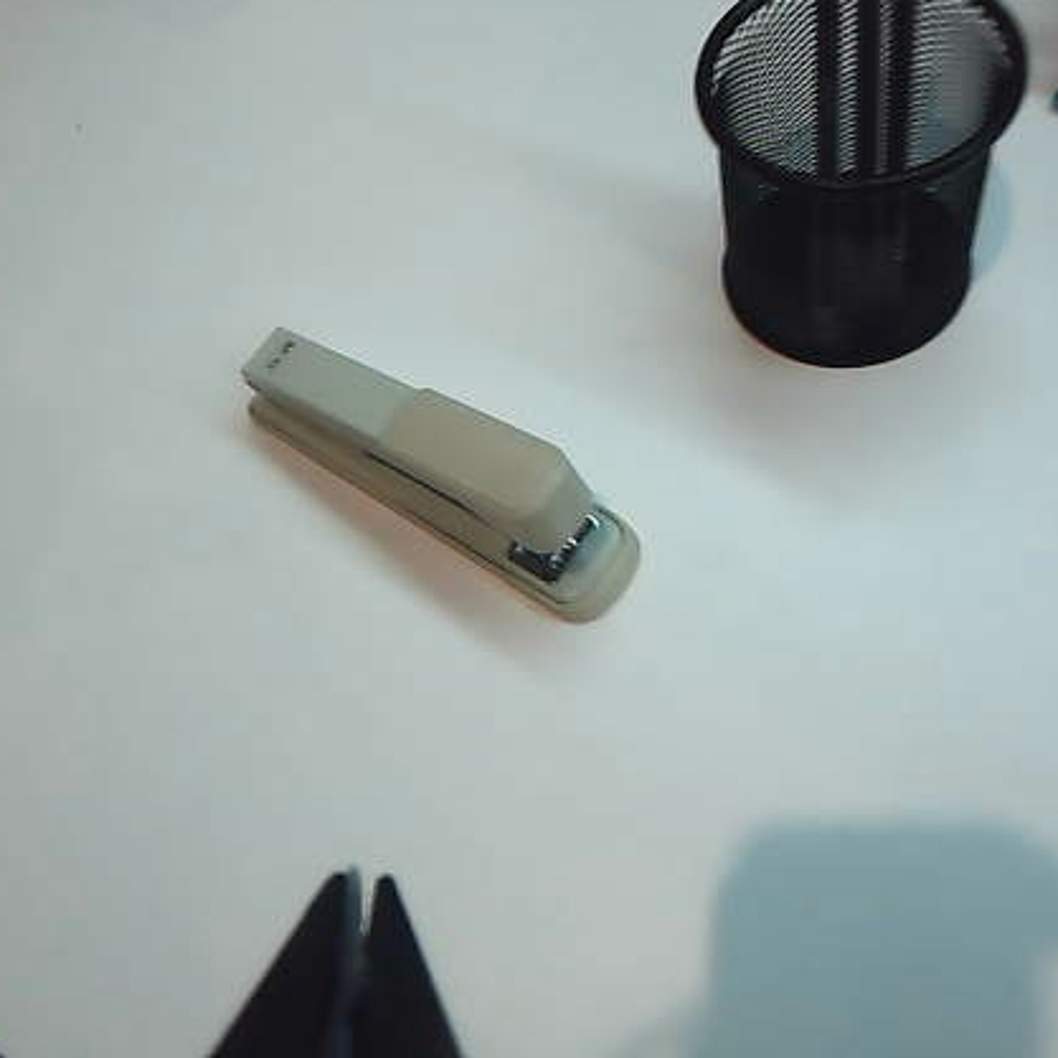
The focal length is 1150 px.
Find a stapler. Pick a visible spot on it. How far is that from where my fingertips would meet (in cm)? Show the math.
Where the fingertips would meet: at (360, 894), depth: about 9.6 cm
Stapler: at (468, 475), depth: about 34.7 cm
Forward = object depth - fingertip depth = 34.7 - 9.6 = 25.1 cm
Right of the fingertips: about 0.9 cm
Down from the fingertips: about -2.8 cm
Total distance = sqrt(forward^2 + right^2 + down^2) = sqrt(25.1^2 + 0.9^2 + (-2.8)^2) = 25.3 cm
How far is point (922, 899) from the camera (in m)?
0.316
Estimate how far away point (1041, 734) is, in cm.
32.8
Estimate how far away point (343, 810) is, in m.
0.367
